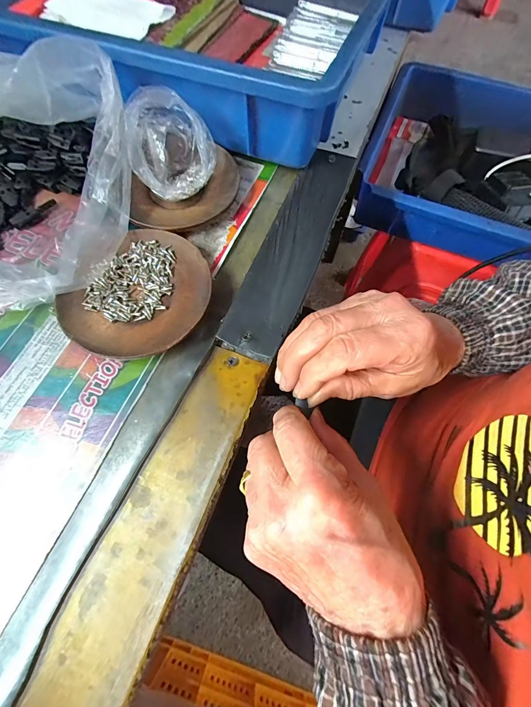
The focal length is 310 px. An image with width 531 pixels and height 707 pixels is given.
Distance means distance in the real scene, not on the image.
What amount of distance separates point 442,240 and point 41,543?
52.6cm

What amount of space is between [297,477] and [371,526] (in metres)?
0.038

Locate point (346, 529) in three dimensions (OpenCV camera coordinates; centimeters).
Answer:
(3.5, 7.5, 13.3)

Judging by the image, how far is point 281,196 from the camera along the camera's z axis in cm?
30.2

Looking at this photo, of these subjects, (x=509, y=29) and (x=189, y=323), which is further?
(x=509, y=29)

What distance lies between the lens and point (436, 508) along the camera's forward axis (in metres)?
0.229

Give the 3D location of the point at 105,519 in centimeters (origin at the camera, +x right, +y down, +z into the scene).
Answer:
(-10.1, 10.5, 19.7)

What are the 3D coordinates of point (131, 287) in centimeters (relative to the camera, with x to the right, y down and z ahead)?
(-10.9, -5.4, 25.4)

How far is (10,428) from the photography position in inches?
8.65

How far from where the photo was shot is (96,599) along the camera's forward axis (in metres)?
0.185

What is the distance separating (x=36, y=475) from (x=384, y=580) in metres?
0.217

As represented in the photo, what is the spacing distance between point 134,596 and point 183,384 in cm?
13.1

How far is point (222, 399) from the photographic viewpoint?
229 mm

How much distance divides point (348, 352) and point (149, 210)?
0.227 meters

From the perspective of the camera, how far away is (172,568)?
0.618ft

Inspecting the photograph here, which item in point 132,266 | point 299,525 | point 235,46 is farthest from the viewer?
point 235,46

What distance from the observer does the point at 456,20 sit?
153.4cm

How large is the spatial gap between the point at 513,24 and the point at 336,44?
223.1 cm

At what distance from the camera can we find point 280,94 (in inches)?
9.21

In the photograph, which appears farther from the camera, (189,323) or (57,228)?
(57,228)

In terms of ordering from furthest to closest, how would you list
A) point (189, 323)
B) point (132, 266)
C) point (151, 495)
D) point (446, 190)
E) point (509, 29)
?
point (509, 29)
point (446, 190)
point (132, 266)
point (189, 323)
point (151, 495)

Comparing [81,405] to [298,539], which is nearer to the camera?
[298,539]

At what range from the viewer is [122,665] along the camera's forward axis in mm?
174
